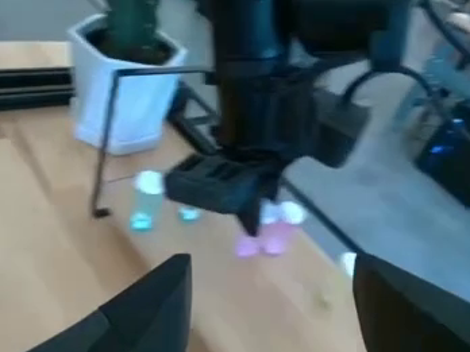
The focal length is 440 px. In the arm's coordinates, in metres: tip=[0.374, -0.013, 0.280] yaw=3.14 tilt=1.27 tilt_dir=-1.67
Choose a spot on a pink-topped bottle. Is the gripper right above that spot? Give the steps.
Pink-topped bottle: pixel (276, 236)
Spot straight below the gripper: below the picture
Gap right in the picture ≈ 0.109 m
Gap up in the picture ≈ 0.273 m
Picture right, in the arm's axes = (cos(yaw), sin(yaw)) = (cos(3.14), sin(3.14)) = (-1.000, 0.002)
Picture up, in the arm's axes = (-sin(yaw), cos(yaw)) = (-0.002, -1.000)
Move = gap right × picture right + gap up × picture up = 0.109 × (-1.000, 0.002) + 0.273 × (-0.002, -1.000) = (-0.110, -0.273) m
New position = tip + move = (0.374, -0.013) + (-0.110, -0.273) = (0.264, -0.286) m
Length of the move = √((-0.110)² + (-0.273)²) = 0.294 m
Lined up (within 0.02 m)? 0.294 ≥ 0.02, so no
